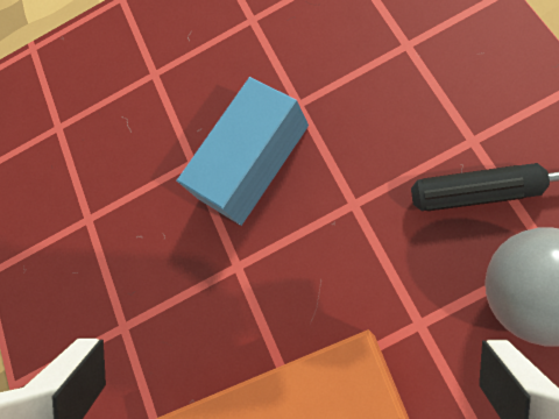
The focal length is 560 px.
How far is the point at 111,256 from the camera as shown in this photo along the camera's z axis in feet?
0.846

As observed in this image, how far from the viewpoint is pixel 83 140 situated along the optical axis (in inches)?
11.16

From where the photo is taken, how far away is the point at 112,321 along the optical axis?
0.247 meters

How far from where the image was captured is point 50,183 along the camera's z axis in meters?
0.280

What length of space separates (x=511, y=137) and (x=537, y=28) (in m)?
0.053

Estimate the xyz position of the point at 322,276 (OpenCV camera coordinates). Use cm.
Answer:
(1.8, 2.7, 22.8)

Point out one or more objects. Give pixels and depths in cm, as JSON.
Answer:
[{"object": "block", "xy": [245, 150], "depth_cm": 22.9}, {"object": "screwdriver", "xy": [510, 183], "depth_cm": 20.6}, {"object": "ball", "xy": [549, 286], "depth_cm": 16.7}]

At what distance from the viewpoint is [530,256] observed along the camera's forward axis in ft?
0.568

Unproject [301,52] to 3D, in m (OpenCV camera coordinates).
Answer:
(0.010, -0.074, 0.266)

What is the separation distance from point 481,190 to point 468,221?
1.6cm

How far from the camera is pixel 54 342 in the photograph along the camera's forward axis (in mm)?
252

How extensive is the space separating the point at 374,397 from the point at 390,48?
0.504 feet

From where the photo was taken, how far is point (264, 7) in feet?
0.919

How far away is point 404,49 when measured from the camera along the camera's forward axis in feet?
0.825
